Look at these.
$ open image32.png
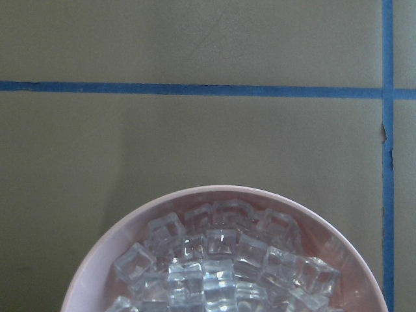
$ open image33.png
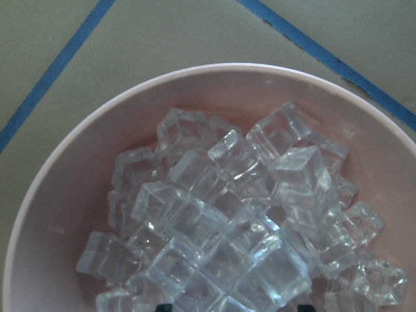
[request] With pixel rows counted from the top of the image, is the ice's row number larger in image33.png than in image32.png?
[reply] no
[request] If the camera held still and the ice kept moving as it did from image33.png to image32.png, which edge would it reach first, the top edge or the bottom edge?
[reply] the bottom edge
